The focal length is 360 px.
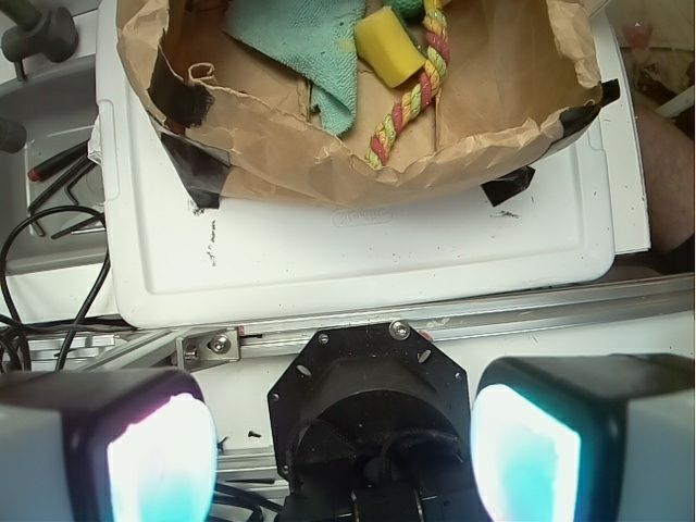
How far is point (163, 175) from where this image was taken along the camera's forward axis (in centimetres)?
29.3

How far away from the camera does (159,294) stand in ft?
0.961

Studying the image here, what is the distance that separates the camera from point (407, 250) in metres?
0.288

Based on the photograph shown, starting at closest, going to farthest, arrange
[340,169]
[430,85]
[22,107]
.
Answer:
[340,169] → [430,85] → [22,107]

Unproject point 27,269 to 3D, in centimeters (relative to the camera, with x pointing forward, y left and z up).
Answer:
(32.0, 28.9, -0.3)

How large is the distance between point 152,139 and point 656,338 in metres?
0.472

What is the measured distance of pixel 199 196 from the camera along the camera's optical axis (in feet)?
0.914

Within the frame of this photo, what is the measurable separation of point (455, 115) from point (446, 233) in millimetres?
92

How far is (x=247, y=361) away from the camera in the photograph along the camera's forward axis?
307 mm

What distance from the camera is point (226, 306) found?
29.1 centimetres

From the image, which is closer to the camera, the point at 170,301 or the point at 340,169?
the point at 340,169

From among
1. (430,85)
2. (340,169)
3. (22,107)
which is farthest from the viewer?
(22,107)

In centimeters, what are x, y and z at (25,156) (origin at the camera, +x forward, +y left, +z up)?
(37.8, 34.9, 12.6)

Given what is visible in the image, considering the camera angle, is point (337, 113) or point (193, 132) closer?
point (193, 132)

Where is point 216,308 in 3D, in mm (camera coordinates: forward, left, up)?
(292, 94, -34)

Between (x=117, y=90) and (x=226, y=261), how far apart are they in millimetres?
175

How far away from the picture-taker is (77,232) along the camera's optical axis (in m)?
0.377

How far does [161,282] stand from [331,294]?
141 mm

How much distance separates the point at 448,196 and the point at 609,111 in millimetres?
163

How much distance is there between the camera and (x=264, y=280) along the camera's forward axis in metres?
0.293

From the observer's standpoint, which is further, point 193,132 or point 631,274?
point 631,274

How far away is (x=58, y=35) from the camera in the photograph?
0.287 m

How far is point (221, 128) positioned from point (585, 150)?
0.286m
